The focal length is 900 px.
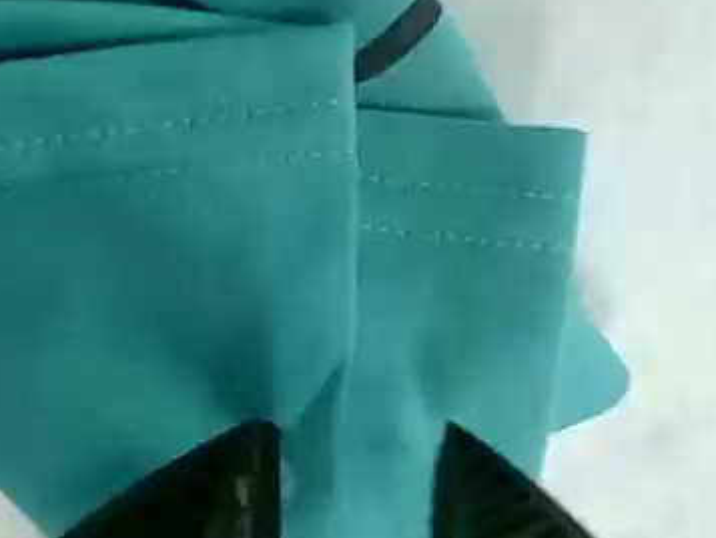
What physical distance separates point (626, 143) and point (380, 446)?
0.063 m

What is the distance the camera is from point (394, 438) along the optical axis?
148mm

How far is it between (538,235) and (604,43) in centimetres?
3.1

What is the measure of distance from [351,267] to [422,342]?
0.060 feet

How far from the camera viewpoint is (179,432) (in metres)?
0.142

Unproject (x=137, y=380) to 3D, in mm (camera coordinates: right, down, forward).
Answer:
(-35, 17, 140)

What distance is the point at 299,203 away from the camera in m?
0.133

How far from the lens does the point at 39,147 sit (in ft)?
0.418

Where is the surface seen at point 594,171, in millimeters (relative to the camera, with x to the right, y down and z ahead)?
(38, -15, 148)

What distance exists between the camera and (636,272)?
15.4 cm

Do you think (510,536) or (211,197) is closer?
(510,536)

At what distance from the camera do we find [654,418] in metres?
0.164

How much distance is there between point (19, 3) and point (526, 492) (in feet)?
0.313

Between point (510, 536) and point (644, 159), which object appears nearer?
point (510, 536)

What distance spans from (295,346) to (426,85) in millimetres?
44

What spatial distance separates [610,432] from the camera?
0.540 feet

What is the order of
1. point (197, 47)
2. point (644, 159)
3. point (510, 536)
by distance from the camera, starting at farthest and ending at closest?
point (644, 159), point (197, 47), point (510, 536)

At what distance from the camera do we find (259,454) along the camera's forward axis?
0.409 feet

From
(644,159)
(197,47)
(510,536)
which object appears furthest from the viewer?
(644,159)

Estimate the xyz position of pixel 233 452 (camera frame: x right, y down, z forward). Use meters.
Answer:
(-0.017, 0.025, 0.123)

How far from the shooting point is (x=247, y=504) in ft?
0.392

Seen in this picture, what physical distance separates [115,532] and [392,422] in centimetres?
5.6
